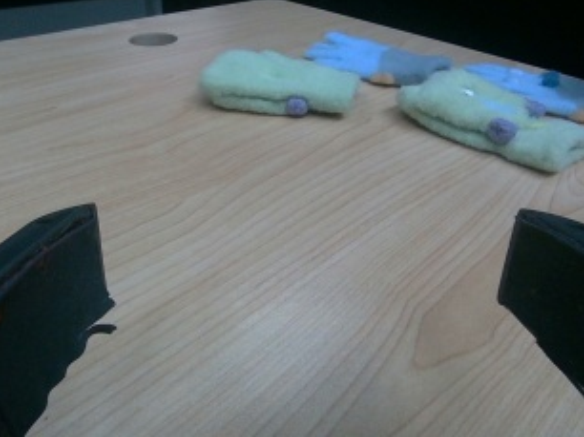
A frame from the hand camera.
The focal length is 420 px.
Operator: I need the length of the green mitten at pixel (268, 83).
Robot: 0.108 meters.
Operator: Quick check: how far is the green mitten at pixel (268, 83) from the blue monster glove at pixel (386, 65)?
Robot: 0.124 meters.
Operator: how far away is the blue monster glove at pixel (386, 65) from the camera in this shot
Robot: 0.351 meters.
